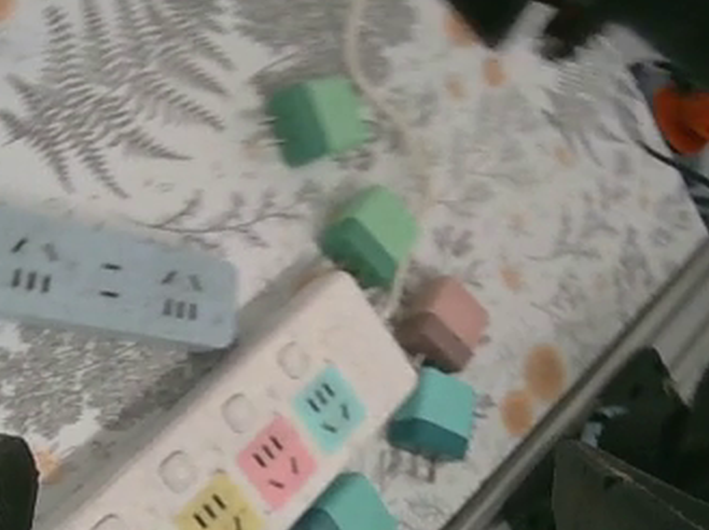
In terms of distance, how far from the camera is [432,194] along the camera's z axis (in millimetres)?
548

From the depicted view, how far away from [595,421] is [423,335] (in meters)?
0.164

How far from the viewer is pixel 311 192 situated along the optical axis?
1.603 feet

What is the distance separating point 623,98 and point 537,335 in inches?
9.37

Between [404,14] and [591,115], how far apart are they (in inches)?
7.38

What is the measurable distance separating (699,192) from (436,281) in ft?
1.307

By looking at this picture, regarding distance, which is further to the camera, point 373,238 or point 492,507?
point 492,507

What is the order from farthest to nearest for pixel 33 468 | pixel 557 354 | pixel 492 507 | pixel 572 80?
pixel 572 80
pixel 557 354
pixel 492 507
pixel 33 468

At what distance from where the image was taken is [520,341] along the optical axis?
22.32 inches

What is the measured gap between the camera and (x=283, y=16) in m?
0.507

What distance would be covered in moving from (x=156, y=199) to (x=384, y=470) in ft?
0.644

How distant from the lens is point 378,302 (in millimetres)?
498

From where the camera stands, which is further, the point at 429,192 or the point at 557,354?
the point at 557,354

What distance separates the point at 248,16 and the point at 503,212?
0.214m

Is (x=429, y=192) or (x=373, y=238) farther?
(x=429, y=192)

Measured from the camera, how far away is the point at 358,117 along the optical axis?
490mm

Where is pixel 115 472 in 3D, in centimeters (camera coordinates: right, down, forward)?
(-10.3, 8.9, 35.0)

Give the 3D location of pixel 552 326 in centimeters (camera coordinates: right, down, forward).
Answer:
(13.5, 4.3, 59.1)

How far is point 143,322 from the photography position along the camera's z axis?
376 mm

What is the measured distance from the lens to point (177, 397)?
406 millimetres

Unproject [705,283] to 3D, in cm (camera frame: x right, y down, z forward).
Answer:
(28.7, 1.7, 71.8)

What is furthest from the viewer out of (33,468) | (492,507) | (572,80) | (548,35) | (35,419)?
(572,80)

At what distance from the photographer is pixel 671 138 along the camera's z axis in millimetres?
795
